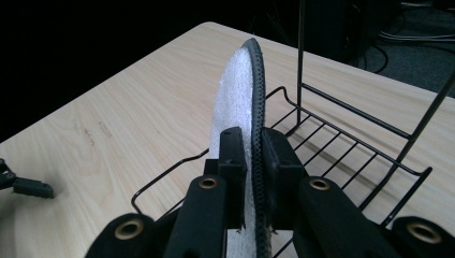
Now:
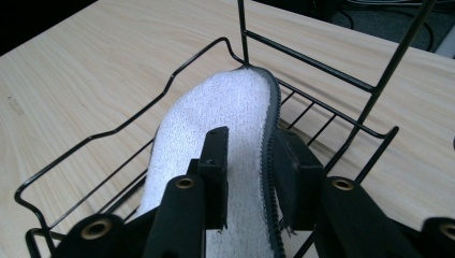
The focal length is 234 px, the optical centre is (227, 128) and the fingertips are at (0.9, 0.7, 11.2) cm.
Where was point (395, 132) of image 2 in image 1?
[429, 171]
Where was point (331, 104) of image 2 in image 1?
[372, 144]
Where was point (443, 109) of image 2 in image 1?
out of view
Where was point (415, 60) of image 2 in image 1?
[451, 108]
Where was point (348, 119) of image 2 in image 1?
[387, 158]
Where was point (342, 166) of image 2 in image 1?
[383, 197]
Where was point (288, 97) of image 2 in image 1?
[335, 136]
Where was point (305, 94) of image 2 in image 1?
[349, 134]
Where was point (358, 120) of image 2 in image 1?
[397, 159]
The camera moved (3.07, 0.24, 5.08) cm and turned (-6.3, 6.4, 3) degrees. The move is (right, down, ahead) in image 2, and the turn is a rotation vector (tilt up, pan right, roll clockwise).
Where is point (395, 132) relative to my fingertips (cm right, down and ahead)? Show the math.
Match in image 1: (429, 171)
Lens distortion: small
Without the rotation = (429, 171) rotated by (6.3, -6.4, -3) degrees = (386, 133)
Shift in x = 386 − 395 = -9 px, too small to triangulate
Depth ≈ 12.9 cm
Right of the camera = (x − centre x) × depth ÷ focal length = (395 − 227) × 12.9 ÷ 234 = 9.3 cm
Down from the camera = (y − centre y) × depth ÷ focal length = (132 − 128) × 12.9 ÷ 234 = 0.2 cm
Offset = (right, down, depth) − fingertips = (9.3, 0.2, 12.9) − (0.9, 0.7, 11.2) = (8.4, -0.5, 1.7) cm
If I closed now, would that point be between the fingertips? no
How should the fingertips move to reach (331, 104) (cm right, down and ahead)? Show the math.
Match in image 1: (372, 144)
Lens distortion: small
Without the rotation = (372, 144) rotated by (6.3, -6.4, -3) degrees = (338, 112)
Shift in y = 112 − 104 = 8 px, too small to triangulate
Depth ≈ 20.6 cm
Right of the camera = (x − centre x) × depth ÷ focal length = (331 − 227) × 20.6 ÷ 234 = 9.2 cm
Down from the camera = (y − centre y) × depth ÷ focal length = (104 − 128) × 20.6 ÷ 234 = -2.1 cm
Offset = (right, down, depth) − fingertips = (9.2, -2.1, 20.6) − (0.9, 0.7, 11.2) = (8.3, -2.8, 9.4) cm
If I closed now, would that point be between the fingertips? no
